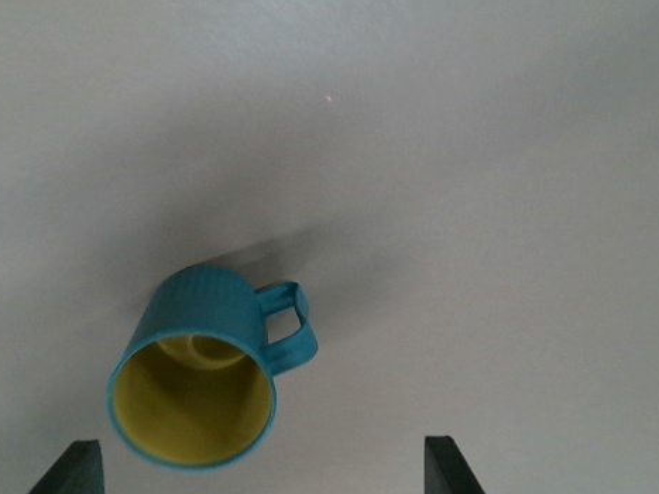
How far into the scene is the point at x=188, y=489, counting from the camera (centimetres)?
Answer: Approx. 39.3 cm
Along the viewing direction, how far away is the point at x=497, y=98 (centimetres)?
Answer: Approx. 32.3 cm
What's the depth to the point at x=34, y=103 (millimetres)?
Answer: Approx. 293 mm
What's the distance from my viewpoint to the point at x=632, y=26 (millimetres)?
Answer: Approx. 318 mm
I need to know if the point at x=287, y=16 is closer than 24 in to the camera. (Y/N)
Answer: Y
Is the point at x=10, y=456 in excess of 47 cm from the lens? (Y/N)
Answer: N
